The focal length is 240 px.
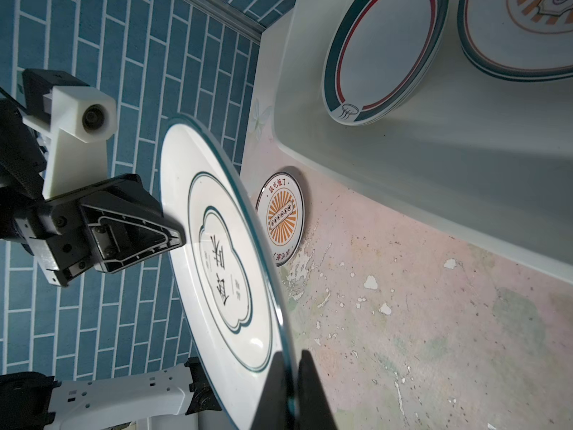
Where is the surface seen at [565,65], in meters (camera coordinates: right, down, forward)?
(0.210, -0.106, 0.184)

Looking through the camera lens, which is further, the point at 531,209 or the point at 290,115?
the point at 290,115

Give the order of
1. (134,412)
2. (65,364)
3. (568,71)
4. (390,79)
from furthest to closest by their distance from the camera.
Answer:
(65,364)
(134,412)
(390,79)
(568,71)

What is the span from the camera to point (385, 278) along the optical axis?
1.010 ft

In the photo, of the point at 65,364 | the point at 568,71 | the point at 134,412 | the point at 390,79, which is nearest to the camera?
the point at 568,71

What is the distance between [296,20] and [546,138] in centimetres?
32.4

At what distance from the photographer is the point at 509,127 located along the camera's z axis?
22.0 cm

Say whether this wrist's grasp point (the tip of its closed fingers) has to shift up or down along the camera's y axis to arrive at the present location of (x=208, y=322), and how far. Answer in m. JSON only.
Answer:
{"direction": "down", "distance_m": 0.025}

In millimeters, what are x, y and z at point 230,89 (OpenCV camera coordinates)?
(-157, -329, 696)

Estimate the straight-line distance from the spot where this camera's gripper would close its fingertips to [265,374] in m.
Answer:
0.041

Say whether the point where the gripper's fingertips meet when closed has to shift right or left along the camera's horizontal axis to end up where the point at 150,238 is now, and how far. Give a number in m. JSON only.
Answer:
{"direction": "left", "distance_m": 0.113}

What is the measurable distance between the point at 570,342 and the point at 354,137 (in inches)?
11.46

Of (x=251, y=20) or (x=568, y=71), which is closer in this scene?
(x=568, y=71)

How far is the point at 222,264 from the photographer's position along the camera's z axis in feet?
0.497

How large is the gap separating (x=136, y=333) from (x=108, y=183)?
0.650m

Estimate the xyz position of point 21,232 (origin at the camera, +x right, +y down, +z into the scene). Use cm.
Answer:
(-19.0, 1.2, 17.5)

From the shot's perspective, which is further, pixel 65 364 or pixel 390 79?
pixel 65 364

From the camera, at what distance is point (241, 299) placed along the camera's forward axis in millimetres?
138

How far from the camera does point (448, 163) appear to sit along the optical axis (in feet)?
0.844

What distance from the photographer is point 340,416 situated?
340 millimetres

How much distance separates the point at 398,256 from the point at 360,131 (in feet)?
0.564

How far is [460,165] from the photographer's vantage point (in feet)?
0.814

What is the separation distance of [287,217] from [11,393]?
1.461 feet

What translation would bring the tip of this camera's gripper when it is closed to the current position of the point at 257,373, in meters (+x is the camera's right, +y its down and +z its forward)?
(-0.016, 0.028, 0.039)

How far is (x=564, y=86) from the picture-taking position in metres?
0.194

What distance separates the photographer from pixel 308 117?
409 millimetres

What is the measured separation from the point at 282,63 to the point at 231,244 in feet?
1.078
